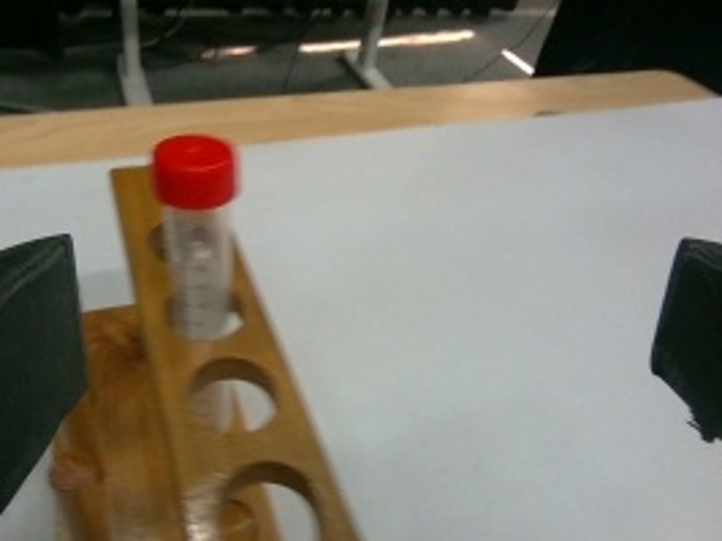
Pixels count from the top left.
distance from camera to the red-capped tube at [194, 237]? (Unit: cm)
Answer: Looks like 14.7cm.
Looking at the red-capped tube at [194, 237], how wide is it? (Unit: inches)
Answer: 0.7in or so.
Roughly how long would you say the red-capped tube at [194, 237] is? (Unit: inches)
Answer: 2.2in.
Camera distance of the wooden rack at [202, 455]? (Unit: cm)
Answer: About 13.3cm from the camera.
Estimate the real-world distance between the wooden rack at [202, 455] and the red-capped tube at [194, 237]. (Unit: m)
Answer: Somewhere around 0.051m.
